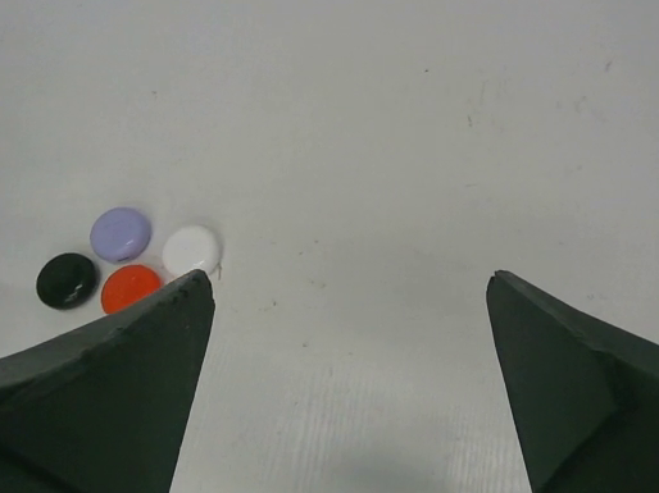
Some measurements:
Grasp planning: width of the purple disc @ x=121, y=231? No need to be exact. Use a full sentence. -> The purple disc @ x=121, y=231 measures 5 centimetres across.
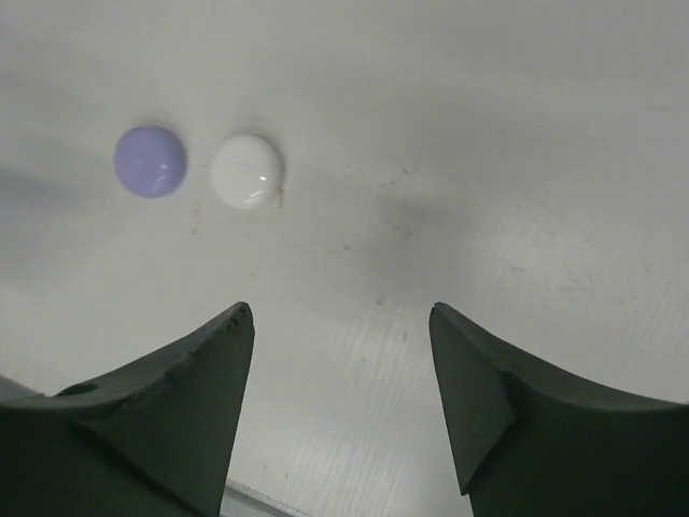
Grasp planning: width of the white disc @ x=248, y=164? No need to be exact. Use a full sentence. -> The white disc @ x=248, y=164 measures 5 centimetres across.
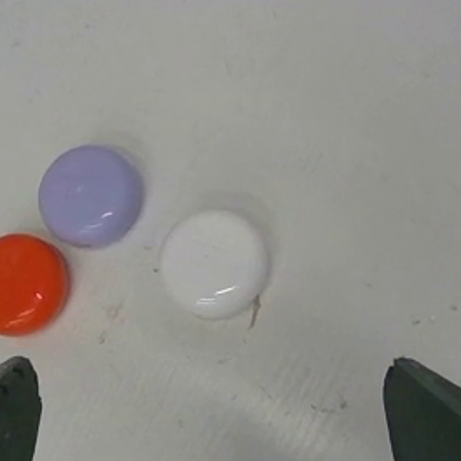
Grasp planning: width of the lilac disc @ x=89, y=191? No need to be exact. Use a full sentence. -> The lilac disc @ x=89, y=191 measures 5 centimetres across.
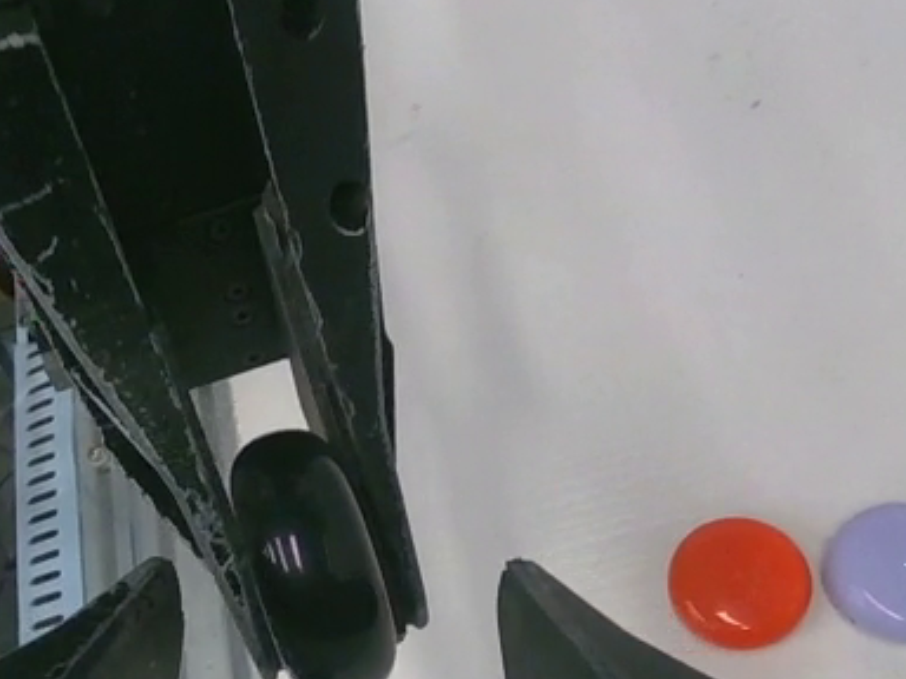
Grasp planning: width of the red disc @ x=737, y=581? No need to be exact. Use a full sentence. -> The red disc @ x=737, y=581 measures 5 centimetres across.
